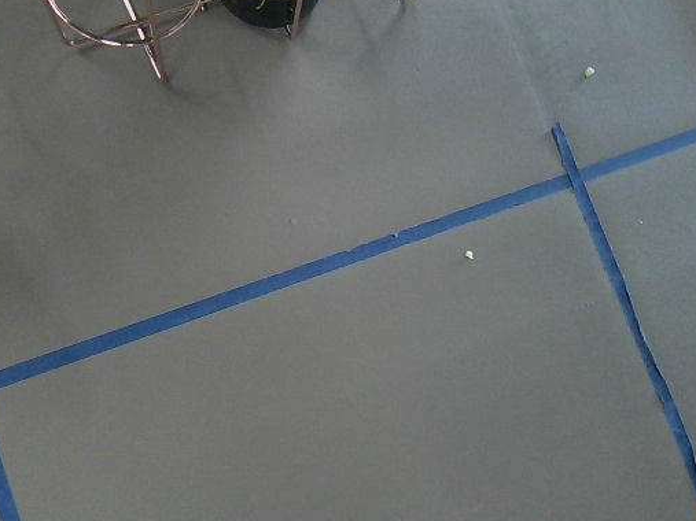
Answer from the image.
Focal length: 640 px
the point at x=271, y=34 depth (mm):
417
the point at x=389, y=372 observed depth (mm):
397
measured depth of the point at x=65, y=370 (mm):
358
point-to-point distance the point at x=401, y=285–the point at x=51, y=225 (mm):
216
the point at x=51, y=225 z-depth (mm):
370
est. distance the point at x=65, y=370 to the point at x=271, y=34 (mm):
246
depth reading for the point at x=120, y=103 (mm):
389
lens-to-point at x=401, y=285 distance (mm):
407
